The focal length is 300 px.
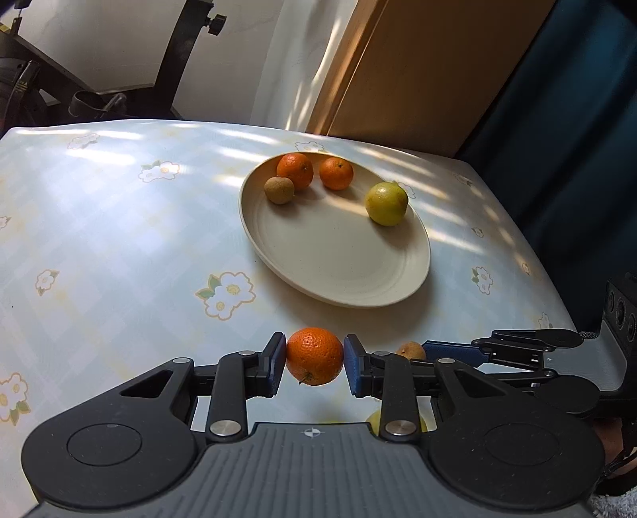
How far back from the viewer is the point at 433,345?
0.229m

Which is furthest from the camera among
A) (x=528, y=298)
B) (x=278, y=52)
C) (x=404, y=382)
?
(x=278, y=52)

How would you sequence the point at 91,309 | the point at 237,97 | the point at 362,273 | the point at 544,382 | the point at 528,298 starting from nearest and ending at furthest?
1. the point at 544,382
2. the point at 91,309
3. the point at 362,273
4. the point at 528,298
5. the point at 237,97

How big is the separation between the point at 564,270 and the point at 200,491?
68.4 centimetres

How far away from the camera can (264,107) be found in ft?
2.670

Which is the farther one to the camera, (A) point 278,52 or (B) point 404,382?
(A) point 278,52

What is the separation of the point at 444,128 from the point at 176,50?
60.3 cm

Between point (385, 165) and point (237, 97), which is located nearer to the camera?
point (385, 165)

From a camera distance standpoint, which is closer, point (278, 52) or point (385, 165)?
point (385, 165)

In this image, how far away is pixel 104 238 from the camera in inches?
8.41

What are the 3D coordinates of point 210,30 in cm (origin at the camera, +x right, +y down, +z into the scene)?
(-22.8, -53.0, 47.0)

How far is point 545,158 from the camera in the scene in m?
0.438

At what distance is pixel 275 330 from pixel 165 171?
0.674 ft

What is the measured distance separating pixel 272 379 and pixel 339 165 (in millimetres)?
265

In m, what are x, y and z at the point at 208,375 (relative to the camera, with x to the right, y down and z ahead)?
(-0.036, 0.037, 0.094)

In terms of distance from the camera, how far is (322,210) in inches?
12.14

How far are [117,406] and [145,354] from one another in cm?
13.8

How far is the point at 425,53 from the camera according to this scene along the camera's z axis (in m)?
0.349

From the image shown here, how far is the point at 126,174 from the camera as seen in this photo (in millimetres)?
260

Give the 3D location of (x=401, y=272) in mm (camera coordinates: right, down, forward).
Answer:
(89, 3, 290)

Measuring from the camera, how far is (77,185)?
0.759ft

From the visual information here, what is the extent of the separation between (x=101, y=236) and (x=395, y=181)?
37.2 cm

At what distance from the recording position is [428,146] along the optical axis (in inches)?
21.03
